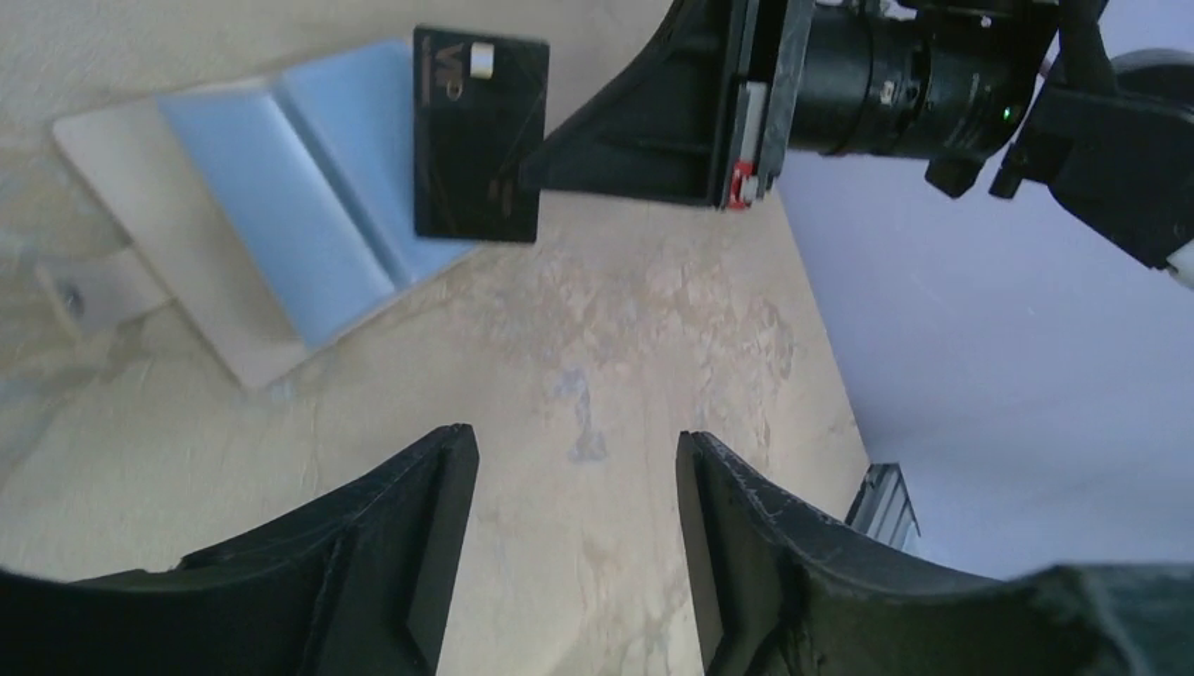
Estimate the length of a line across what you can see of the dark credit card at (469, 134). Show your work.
Physical size ≈ 5.2 cm
Edge pixels: (415, 131), (541, 139)
Size in pixels = √((541 - 415)² + (139 - 131)²) = 126 px
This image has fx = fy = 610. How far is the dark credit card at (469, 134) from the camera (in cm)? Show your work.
Depth = focal length × physical size / size in pixels = 610 × 5.2 / 126 = 25.2 cm
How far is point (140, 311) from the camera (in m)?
0.20
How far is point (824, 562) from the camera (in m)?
0.07
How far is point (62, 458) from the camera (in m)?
0.18
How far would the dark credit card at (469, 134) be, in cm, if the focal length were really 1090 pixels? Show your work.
Depth = focal length × physical size / size in pixels = 1090 × 5.2 / 126 = 45.0 cm
